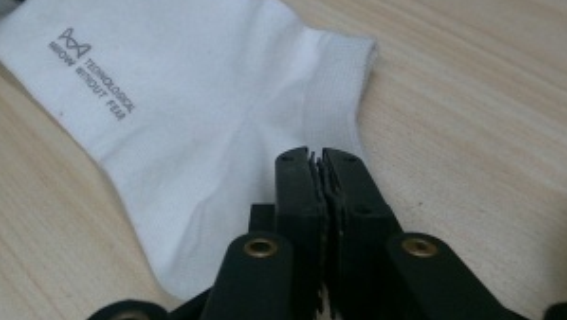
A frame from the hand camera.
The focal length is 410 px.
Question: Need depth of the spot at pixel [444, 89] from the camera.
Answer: 13.1 centimetres from the camera.

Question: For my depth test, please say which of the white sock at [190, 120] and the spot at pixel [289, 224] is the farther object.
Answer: The white sock at [190, 120], I'd say.

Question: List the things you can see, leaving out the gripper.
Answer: White sock, wood-grain surface

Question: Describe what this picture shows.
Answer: A white sock with small grey printing on it lies on a pale wood-grain surface. A black gripper with brass-coloured fittings reaches in from the bottom of the picture, in front of part of the sock.

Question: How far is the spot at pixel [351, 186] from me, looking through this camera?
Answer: I'd say 8.1 centimetres.

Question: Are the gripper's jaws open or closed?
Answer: Closed, or very nearly so

